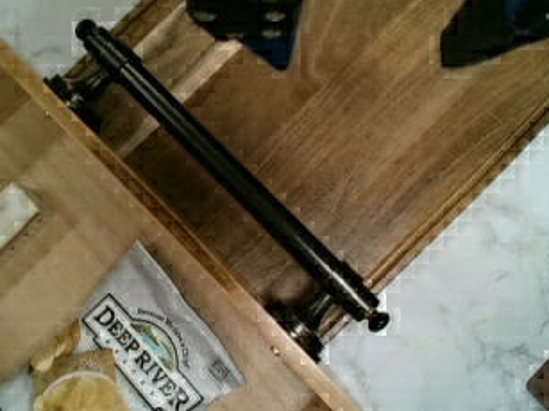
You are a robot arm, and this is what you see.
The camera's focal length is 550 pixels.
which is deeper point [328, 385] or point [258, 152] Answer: Point [258, 152], I'd say.
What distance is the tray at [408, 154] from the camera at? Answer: Close to 445 mm.
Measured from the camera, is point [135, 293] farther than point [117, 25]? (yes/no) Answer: no
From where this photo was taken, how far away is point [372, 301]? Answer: Around 364 mm.
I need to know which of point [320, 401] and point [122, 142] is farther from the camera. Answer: Point [122, 142] lies farther out.
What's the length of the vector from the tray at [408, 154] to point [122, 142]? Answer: roughly 232 mm
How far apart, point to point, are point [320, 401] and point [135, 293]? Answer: About 150 mm, straight-line.
